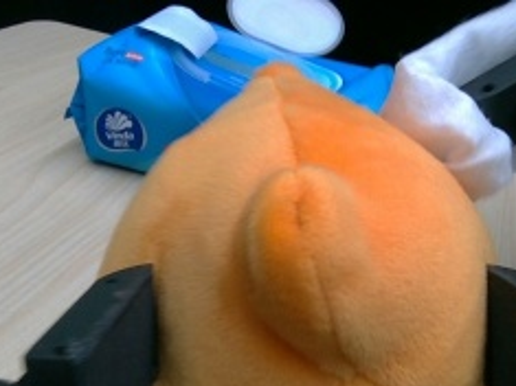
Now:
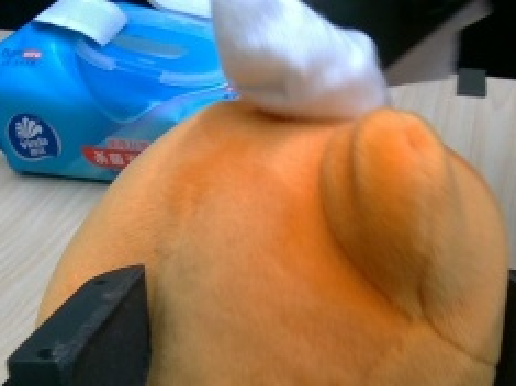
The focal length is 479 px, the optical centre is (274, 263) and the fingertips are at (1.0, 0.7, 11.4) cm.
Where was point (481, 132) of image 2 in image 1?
[514, 195]
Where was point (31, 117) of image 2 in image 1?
[124, 112]
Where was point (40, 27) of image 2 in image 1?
[142, 33]
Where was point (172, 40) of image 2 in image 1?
[255, 64]
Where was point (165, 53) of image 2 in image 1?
[249, 75]
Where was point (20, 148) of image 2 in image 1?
[105, 138]
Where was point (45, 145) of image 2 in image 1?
[130, 139]
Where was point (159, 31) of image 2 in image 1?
[243, 54]
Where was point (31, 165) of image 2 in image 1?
[110, 155]
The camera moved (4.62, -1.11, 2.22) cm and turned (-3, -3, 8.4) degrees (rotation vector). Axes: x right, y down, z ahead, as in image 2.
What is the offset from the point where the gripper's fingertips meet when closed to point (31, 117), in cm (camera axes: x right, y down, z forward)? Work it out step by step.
Match in image 1: (124, 112)
Lens distortion: small
With the camera's turn undone = (124, 112) rotated by (3, 3, -8.4) degrees = (127, 109)
Parallax in x = 127 − 31 = 96 px
Pixels from centre = 127 − 274 = -147 px
Depth = (focal length × move right − pixels from centre × move ahead) / parallax = (479 × 4.62 − (-147) × 2.22) / 96 = (2212.98 − (-326.34)) / 96 = 2539.32 / 96 = 26.5 cm
Right of the camera ≈ -13.6 cm
Down from the camera ≈ -8.2 cm
Offset = (right, down, depth) − fingertips = (-13.6, -8.2, 26.5) − (1.0, 0.7, 11.4) = (-14.6, -8.9, 15.1) cm
Between the fingers? no
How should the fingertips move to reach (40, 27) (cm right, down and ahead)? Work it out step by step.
Match in image 1: (142, 33)
Lens distortion: small
With the camera's turn undone = (142, 33) rotated by (3, 3, -8.4) degrees = (131, 26)
Parallax in x = 131 − 40 = 91 px
Pixels from centre = 131 − 274 = -143 px
Depth = (focal length × move right − pixels from centre × move ahead) / parallax = (479 × 4.62 − (-143) × 2.22) / 91 = (2212.98 − (-317.46)) / 91 = 2530.44 / 91 = 27.8 cm
Right of the camera ≈ -13.7 cm
Down from the camera ≈ -13.9 cm
Offset = (right, down, depth) − fingertips = (-13.7, -13.9, 27.8) − (1.0, 0.7, 11.4) = (-14.7, -14.6, 16.4) cm
Between the fingers? no
